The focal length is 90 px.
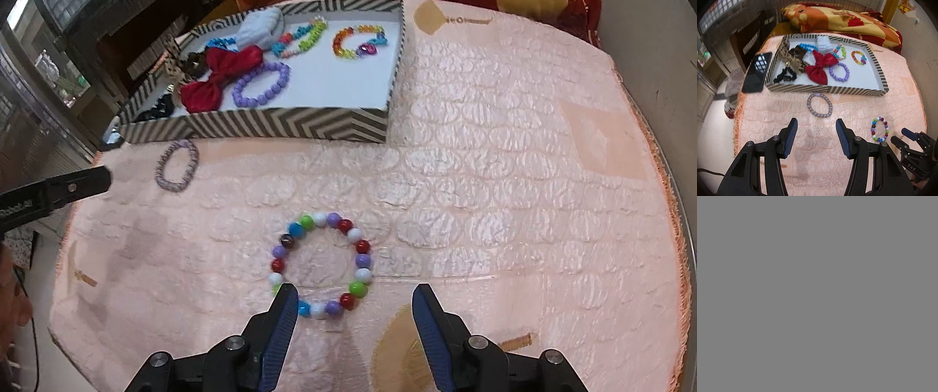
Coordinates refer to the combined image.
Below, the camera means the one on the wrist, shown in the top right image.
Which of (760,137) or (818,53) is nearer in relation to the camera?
(760,137)

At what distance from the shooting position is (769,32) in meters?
0.52

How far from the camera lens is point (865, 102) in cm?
22.0

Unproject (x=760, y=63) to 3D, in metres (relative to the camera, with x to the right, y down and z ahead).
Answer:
(-0.181, -0.113, 0.243)

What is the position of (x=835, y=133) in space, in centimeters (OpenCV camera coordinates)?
(4.1, 7.5, 18.5)

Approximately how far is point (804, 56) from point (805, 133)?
0.22m

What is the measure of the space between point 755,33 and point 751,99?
1.297 ft

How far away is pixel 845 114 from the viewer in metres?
0.20

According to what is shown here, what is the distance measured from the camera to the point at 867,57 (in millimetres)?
295

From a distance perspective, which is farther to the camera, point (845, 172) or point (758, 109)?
point (758, 109)

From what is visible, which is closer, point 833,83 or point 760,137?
point 760,137

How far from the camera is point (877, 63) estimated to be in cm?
24.7

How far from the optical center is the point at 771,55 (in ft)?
0.88

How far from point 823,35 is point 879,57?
0.863 feet

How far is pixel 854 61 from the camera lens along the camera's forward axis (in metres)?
0.28

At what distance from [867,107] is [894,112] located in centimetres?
11.3

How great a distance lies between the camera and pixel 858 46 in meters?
0.30
